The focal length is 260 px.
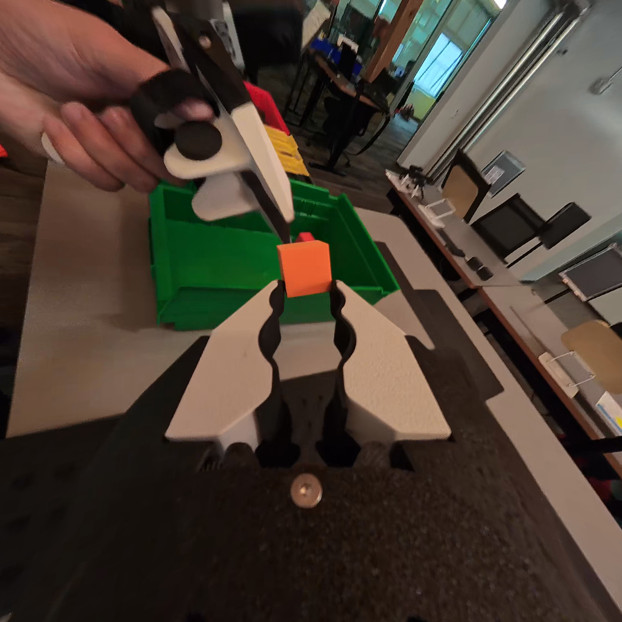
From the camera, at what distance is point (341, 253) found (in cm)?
45.7

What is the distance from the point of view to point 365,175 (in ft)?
12.715

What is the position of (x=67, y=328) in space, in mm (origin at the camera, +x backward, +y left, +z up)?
(-251, 234, -17)

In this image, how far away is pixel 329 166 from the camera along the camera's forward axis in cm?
328.4

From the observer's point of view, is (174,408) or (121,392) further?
(121,392)

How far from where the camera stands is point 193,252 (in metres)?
0.366

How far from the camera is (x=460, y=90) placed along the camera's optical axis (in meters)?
3.990

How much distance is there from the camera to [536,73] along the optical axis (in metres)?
3.651

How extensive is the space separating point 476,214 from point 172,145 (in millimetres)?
5273

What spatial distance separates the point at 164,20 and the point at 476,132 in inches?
217.33

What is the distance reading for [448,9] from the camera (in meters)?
3.946

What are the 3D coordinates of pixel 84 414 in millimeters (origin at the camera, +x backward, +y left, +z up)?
(-222, 193, -88)

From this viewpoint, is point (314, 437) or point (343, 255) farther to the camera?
point (343, 255)

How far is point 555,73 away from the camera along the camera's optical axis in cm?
347.6

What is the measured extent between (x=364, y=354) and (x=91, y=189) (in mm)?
445

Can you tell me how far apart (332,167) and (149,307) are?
3.559 m

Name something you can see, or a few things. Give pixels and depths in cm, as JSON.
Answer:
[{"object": "small orange cube", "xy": [304, 269], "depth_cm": 13.6}, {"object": "open green plastic bin", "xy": [215, 259], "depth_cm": 37.7}, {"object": "pale table", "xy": [84, 303], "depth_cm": 26.9}]

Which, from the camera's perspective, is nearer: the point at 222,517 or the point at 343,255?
the point at 222,517
